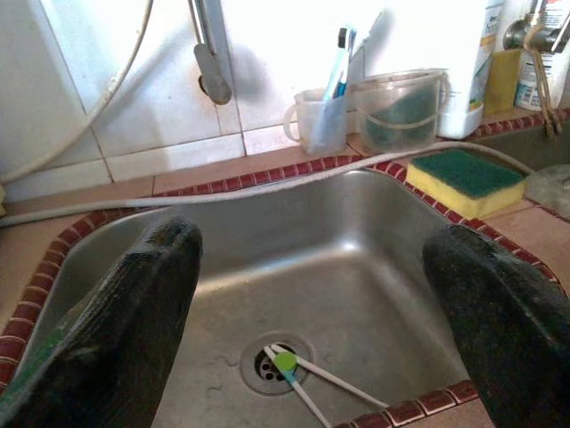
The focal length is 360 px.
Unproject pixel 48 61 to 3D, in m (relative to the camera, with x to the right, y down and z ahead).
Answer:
(-0.278, -0.175, 0.412)

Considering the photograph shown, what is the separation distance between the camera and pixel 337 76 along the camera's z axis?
44.3cm

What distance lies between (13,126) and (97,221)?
0.518 feet

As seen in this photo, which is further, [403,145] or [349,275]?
[349,275]

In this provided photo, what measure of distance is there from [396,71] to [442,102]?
89 mm

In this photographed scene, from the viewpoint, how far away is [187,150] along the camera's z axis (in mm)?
504

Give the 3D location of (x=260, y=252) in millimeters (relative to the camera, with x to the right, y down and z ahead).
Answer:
(-39, 58, 515)

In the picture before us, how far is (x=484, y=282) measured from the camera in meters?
0.074

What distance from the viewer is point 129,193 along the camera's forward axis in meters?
0.464

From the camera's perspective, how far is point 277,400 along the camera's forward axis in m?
0.379

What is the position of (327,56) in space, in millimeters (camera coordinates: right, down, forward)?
(55, -217, 497)

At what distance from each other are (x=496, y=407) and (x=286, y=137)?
48.7cm

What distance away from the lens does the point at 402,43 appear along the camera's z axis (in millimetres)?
518

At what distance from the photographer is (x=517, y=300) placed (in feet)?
0.213

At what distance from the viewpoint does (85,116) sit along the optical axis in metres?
0.442

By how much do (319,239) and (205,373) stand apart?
0.767 ft

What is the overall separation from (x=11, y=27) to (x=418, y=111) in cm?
47.3

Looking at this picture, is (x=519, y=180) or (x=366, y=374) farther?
(x=366, y=374)

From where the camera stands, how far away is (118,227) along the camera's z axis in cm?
42.9

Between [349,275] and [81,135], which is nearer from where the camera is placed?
[81,135]

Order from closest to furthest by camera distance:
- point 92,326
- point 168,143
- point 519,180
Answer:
1. point 92,326
2. point 519,180
3. point 168,143

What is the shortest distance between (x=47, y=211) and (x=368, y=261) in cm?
41.8

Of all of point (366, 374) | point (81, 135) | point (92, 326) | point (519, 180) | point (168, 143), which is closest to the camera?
point (92, 326)
